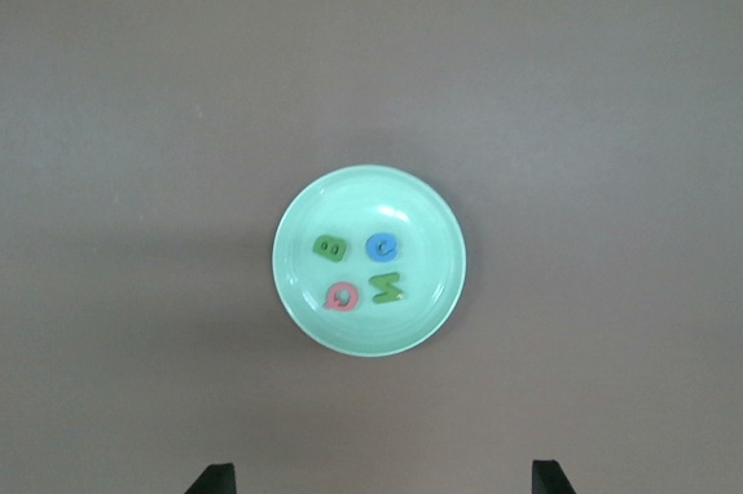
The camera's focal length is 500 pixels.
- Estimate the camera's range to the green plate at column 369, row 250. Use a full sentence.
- Measured from the camera, the green plate at column 369, row 250 is 53.0 centimetres away.
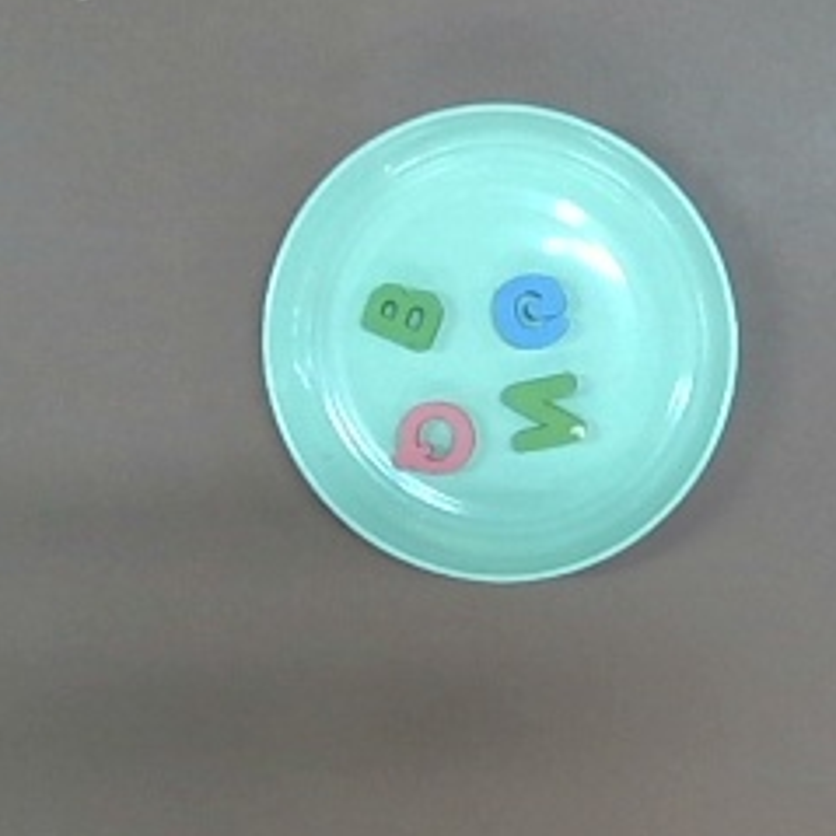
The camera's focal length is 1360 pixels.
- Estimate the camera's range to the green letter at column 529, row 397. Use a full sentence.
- Measured from the camera, the green letter at column 529, row 397 is 58.9 centimetres away.
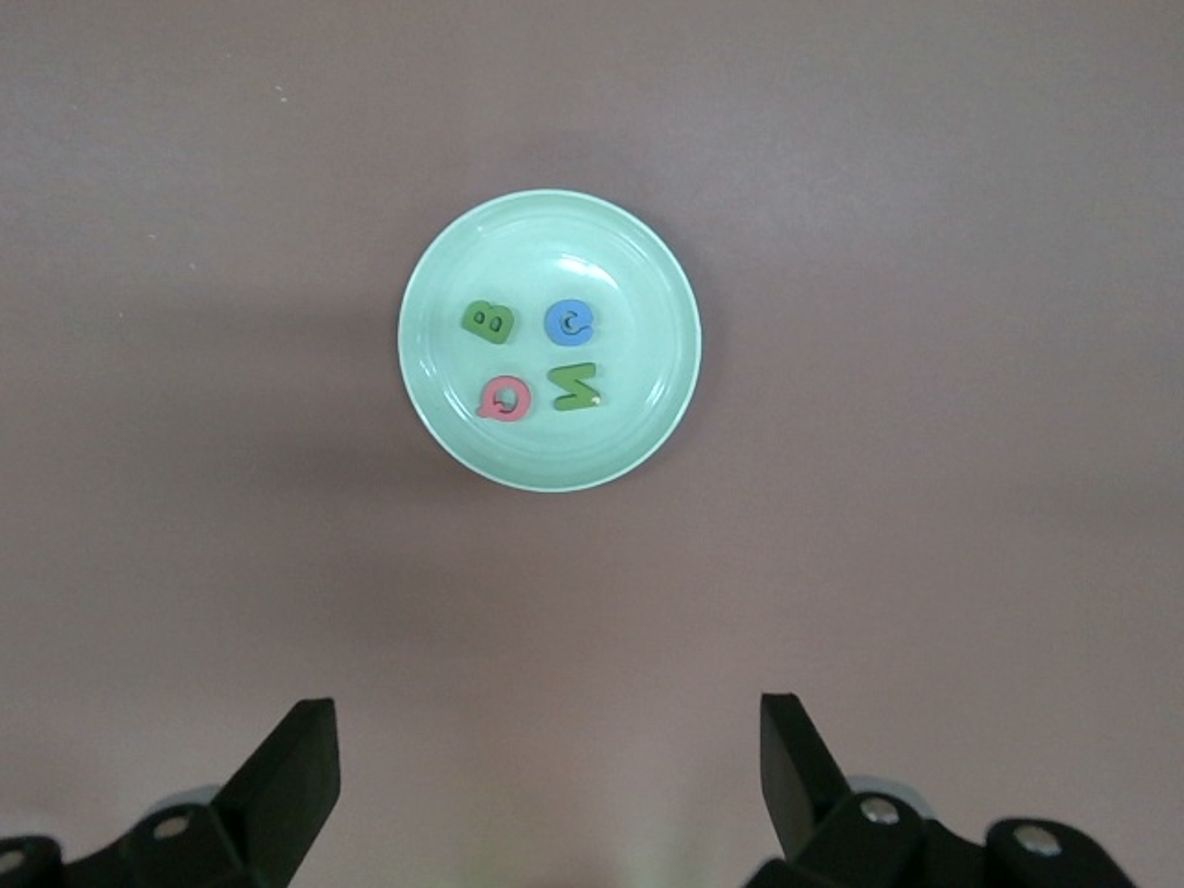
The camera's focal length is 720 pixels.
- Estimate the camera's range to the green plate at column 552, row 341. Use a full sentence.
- Measured from the camera, the green plate at column 552, row 341 is 48.6 centimetres away.
